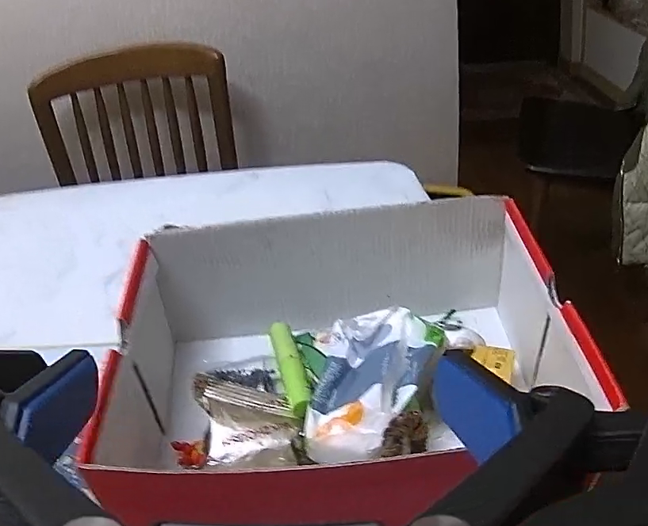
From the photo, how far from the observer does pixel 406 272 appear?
0.463m

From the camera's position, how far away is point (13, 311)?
53.3cm

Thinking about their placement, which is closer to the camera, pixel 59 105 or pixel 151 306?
pixel 151 306

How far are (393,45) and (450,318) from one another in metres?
1.010

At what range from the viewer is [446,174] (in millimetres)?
1545

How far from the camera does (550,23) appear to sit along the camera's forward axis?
9.332ft

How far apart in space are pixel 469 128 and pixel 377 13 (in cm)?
133.7

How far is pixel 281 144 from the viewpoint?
1441 mm

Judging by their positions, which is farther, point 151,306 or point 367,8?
point 367,8

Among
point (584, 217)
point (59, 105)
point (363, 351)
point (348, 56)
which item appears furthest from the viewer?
point (584, 217)

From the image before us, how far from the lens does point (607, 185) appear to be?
1.286 m

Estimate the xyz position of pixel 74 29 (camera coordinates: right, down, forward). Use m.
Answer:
(-0.569, -0.534, 1.202)

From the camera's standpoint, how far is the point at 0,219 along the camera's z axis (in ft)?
2.226

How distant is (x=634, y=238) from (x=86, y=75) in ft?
4.205

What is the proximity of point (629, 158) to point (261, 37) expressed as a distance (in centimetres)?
88.1

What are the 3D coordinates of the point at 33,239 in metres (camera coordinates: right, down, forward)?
(-0.339, -0.024, 0.637)

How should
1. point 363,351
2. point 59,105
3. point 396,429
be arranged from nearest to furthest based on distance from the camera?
point 396,429 → point 363,351 → point 59,105

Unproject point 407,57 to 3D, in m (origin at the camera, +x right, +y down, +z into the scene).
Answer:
(0.204, -0.484, 1.343)

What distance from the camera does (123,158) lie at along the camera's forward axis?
132.7cm

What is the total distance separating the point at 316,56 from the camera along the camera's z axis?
131.9 centimetres

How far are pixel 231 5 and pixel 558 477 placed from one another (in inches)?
51.85

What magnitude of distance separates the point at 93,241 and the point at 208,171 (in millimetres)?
723

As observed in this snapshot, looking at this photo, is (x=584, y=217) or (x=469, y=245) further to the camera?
(x=584, y=217)
